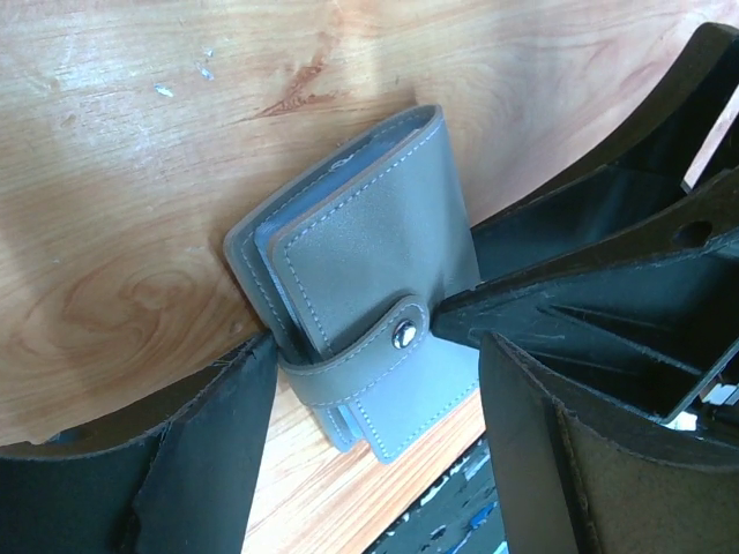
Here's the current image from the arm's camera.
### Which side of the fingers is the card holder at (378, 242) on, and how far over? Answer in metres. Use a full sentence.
The left/right displacement of the card holder at (378, 242) relative to the tool tip is 0.001 meters right.

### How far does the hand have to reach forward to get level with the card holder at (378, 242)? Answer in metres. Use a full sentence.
The forward offset of the card holder at (378, 242) from the gripper's fingertips along the tool axis is 0.019 meters.

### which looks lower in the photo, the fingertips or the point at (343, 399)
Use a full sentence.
The point at (343, 399) is lower in the photo.

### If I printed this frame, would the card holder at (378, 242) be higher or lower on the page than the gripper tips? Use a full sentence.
In the frame, the card holder at (378, 242) appears higher than the gripper tips.

